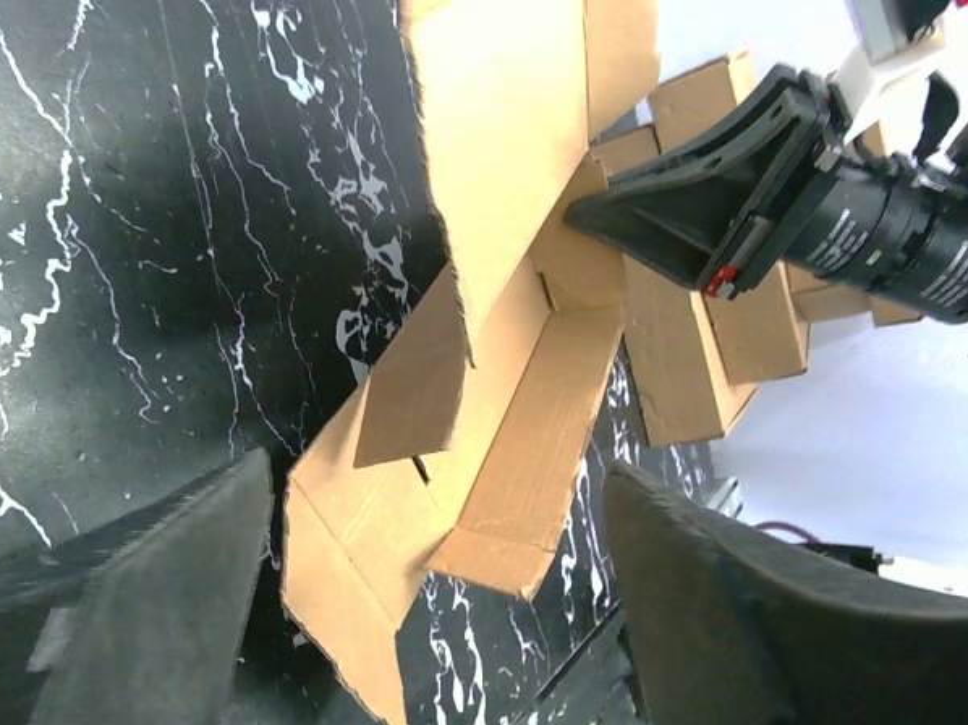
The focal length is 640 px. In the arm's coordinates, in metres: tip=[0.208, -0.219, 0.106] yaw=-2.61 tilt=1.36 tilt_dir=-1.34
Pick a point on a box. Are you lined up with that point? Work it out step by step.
Box: at (428, 476)
Going straight down, the gripper lands at: (196, 506)
Offset right in the image ≈ 0.098 m
Offset up in the image ≈ 0.024 m
Image right, in the arm's axes = (cos(yaw), sin(yaw)) = (cos(-2.61), sin(-2.61)) = (-0.862, -0.507)
Image up, in the arm's axes = (-sin(yaw), cos(yaw)) = (0.507, -0.862)
Move = offset right × image right + offset up × image up = 0.098 × (-0.862, -0.507) + 0.024 × (0.507, -0.862) = (-0.072, -0.070) m
Goal = tip + move = (0.208, -0.219) + (-0.072, -0.070) = (0.136, -0.289) m
Length of the move = √((-0.072)² + (-0.070)²) = 0.100 m
Lined up (within 0.02 m)? 0.100 ≥ 0.02, so no
